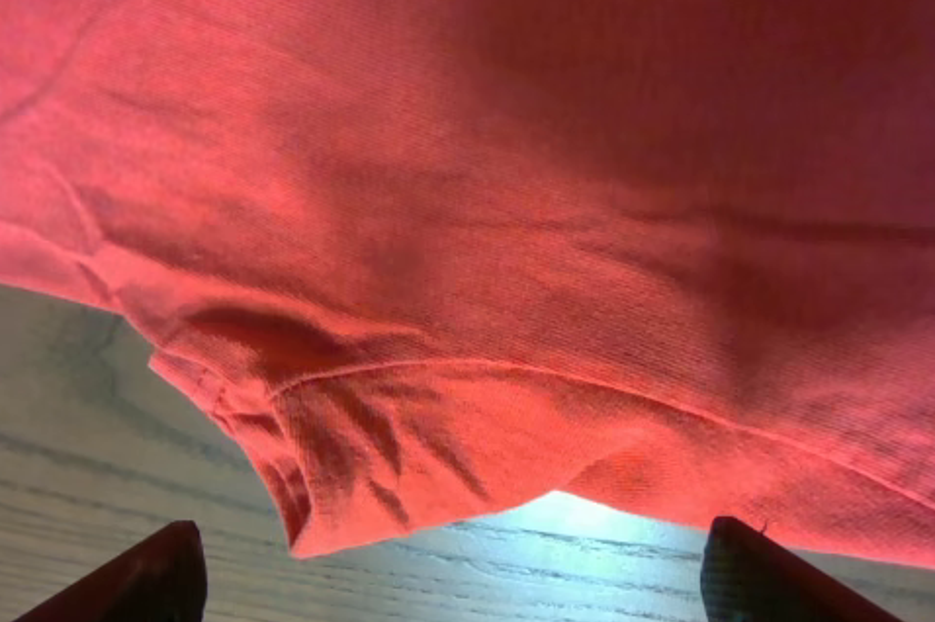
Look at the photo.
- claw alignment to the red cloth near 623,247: Right 3.2 cm; up 3.7 cm
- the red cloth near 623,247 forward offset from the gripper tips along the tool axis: 4.4 cm
